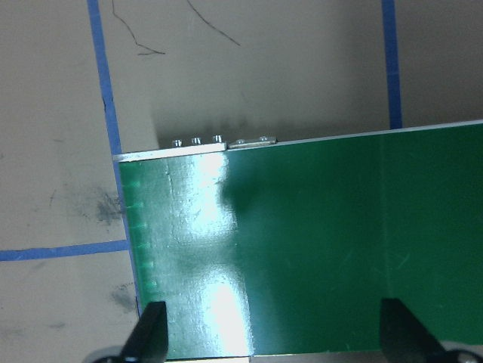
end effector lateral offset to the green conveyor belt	0.8 centimetres right.
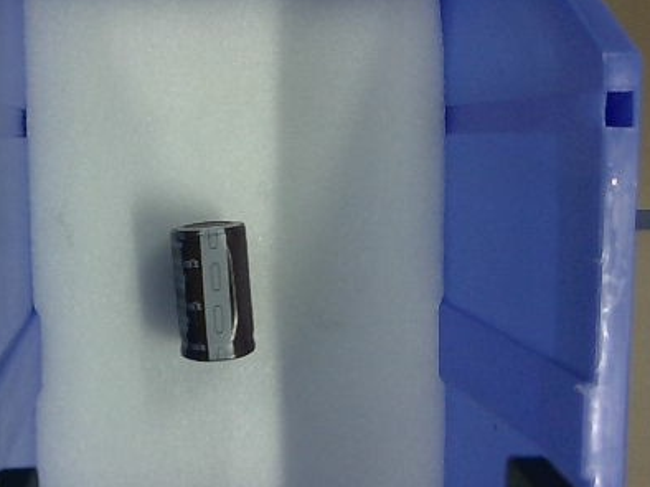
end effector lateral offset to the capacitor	1.2 centimetres left.
